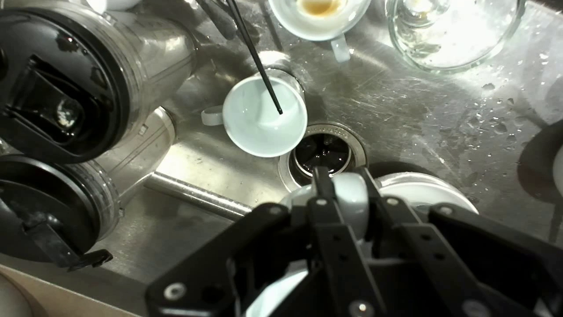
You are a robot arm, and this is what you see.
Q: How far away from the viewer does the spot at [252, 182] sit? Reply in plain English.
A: From the viewpoint of this photo, the spot at [252, 182] is 448 mm away.
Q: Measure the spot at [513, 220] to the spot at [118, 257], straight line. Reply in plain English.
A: distance from the spot at [513, 220] to the spot at [118, 257] is roughly 488 mm
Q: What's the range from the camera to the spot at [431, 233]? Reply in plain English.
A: The range from the camera to the spot at [431, 233] is 99 mm.
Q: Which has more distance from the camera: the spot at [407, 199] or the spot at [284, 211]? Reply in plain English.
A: Of the pair the spot at [284, 211] and the spot at [407, 199], the one farther out is the spot at [407, 199].
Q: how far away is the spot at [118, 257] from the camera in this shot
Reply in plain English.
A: From the look of it, the spot at [118, 257] is 367 mm from the camera.
